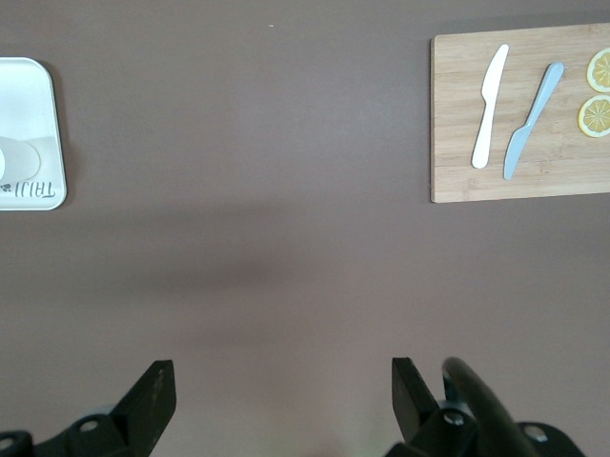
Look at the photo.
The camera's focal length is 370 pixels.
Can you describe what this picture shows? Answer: A robot gripper's black fingers reach in from the bottom over a grey-brown surface, with a white tray at the left and a wooden board holding two knives and lemon slices at the upper right.
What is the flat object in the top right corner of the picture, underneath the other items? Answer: A wooden cutting board.
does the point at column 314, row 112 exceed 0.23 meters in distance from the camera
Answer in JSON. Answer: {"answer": true}
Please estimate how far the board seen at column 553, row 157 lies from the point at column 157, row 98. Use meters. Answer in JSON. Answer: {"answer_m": 0.598}
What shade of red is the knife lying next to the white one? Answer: It's light blue, not red.
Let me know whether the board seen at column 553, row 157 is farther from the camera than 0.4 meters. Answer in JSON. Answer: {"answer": true}
